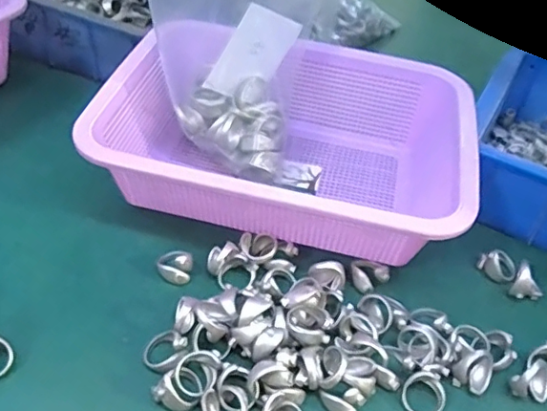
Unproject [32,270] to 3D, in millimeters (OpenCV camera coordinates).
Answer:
(-163, 44, 370)

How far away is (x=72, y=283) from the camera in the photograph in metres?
0.361

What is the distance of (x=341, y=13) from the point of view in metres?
0.597

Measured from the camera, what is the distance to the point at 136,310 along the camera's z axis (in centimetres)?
35.0

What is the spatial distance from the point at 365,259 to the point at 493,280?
0.094 meters

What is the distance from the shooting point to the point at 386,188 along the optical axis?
1.477ft

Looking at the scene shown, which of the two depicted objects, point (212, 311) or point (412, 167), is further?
point (412, 167)

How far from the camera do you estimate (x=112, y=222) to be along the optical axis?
1.338 feet

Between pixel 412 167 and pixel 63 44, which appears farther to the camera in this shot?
pixel 63 44

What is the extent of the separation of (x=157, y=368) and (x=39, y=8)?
0.352 m

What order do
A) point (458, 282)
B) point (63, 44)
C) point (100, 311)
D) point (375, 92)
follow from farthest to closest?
point (63, 44) → point (375, 92) → point (458, 282) → point (100, 311)

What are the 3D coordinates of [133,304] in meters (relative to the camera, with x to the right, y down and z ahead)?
(-0.091, 0.064, 0.353)

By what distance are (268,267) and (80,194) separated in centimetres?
16.4

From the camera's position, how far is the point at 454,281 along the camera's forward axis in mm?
391

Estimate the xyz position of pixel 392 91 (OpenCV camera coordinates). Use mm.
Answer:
(100, -96, 459)

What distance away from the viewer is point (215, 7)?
39.9 centimetres

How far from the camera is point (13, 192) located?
0.419 m

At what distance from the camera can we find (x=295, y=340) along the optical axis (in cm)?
33.3

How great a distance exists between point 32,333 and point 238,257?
5.33 inches

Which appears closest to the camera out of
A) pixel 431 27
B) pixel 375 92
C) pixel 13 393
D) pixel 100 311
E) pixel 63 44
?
pixel 13 393

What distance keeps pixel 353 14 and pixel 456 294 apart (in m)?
0.354

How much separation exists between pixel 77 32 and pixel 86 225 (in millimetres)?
203
